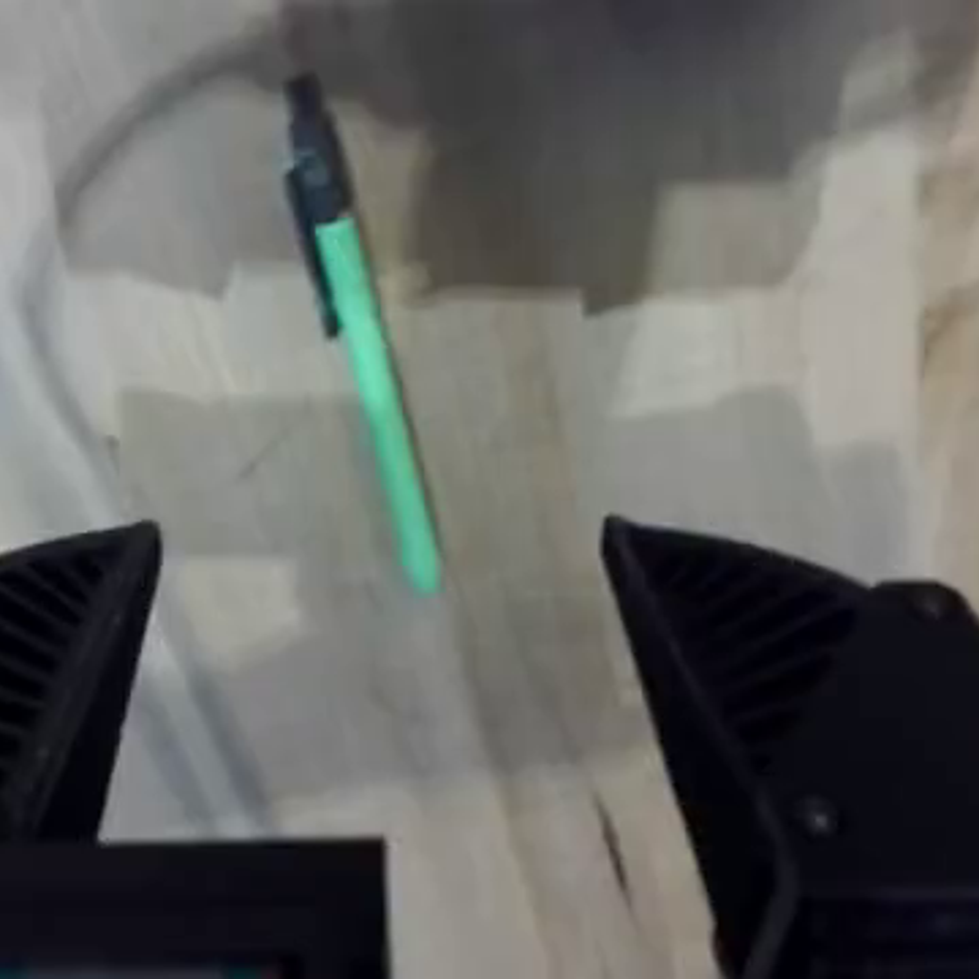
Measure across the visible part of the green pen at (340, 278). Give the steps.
True span: about 14.2 cm
Endpoints: (292, 78), (415, 586)
Span in the image = sqrt((415 - 292)^2 + (586 - 78)^2) = 523 px
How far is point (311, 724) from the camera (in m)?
0.328
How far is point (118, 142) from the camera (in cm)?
24.6
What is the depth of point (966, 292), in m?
0.249
